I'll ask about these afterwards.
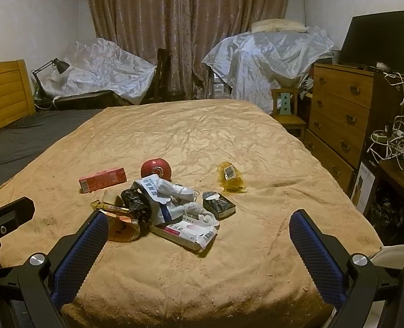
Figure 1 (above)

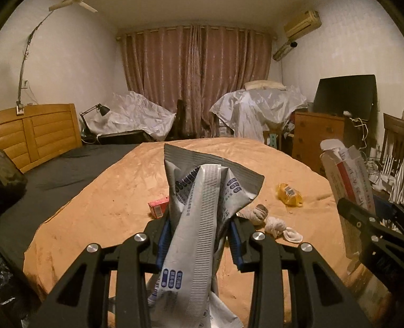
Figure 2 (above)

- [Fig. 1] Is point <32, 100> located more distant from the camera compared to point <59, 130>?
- Yes
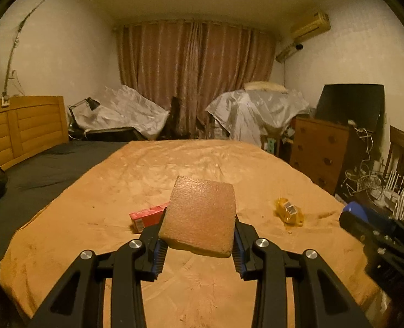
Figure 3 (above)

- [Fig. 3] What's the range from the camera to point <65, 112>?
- Its depth is about 132.5 centimetres.
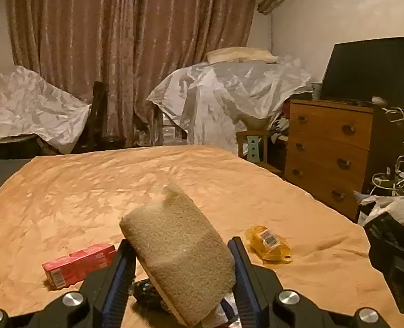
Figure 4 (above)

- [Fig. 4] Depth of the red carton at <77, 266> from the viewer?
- Looks like 40.0 centimetres.
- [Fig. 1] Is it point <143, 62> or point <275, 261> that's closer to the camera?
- It's point <275, 261>.
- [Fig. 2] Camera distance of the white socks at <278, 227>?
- That's 31.9 centimetres.
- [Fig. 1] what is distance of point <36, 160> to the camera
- 75.4 centimetres from the camera.
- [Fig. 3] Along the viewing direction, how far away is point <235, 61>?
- Looks like 236.6 centimetres.
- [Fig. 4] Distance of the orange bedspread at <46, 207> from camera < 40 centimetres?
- No
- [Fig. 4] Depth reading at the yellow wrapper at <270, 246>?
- Looks like 47.4 centimetres.
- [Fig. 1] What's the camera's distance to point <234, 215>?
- The camera is 47.0 centimetres from point <234, 215>.
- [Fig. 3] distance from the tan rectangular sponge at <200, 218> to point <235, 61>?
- My estimate is 291.4 centimetres.
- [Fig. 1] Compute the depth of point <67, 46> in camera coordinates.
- Approximately 213.1 centimetres.
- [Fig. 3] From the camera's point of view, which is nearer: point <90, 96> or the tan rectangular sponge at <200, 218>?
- Closer: the tan rectangular sponge at <200, 218>
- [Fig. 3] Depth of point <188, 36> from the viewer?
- 214.2 centimetres.
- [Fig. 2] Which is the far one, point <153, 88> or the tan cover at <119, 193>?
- The farther one is point <153, 88>.
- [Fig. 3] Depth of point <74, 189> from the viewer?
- It's about 52.0 centimetres away.
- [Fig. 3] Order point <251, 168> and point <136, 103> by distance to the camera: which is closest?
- point <251, 168>
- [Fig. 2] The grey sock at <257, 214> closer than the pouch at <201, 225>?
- No
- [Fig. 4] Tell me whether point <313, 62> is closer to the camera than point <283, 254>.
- No
